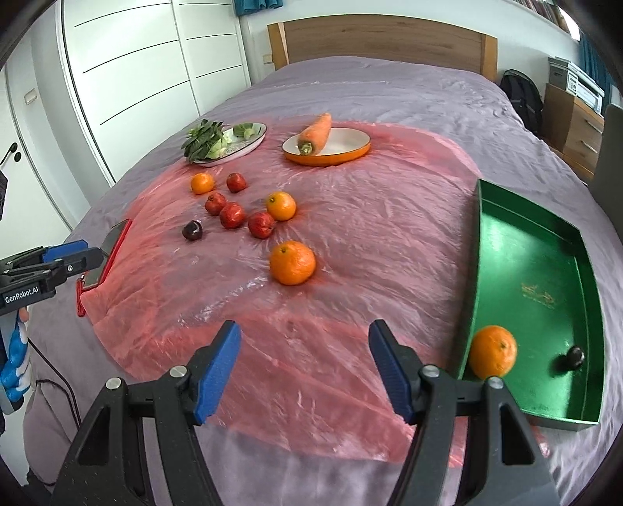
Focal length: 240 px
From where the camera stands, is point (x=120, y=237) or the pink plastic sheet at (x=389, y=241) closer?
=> The pink plastic sheet at (x=389, y=241)
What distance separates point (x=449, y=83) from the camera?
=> 76.2 cm
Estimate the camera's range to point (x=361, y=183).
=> 30.6 cm
